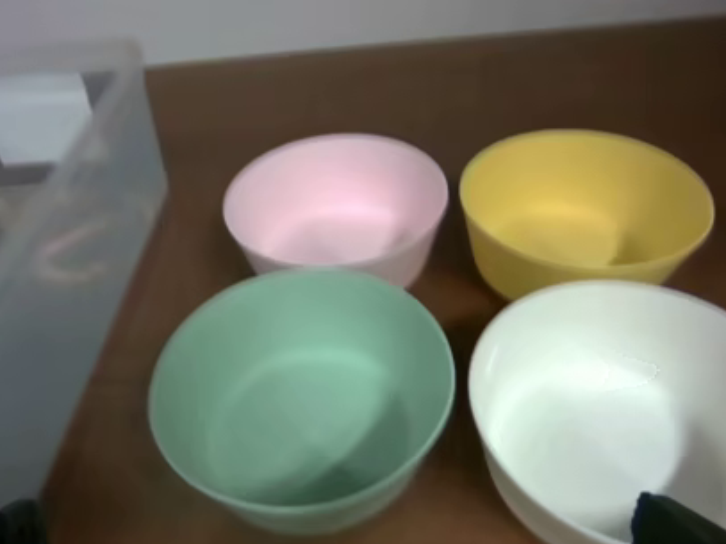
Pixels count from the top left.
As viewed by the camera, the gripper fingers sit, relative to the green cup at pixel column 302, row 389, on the right.
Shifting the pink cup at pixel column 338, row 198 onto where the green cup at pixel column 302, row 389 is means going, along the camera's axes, 1.9 centimeters to the left, 11.0 centimeters down and 9.1 centimeters back.
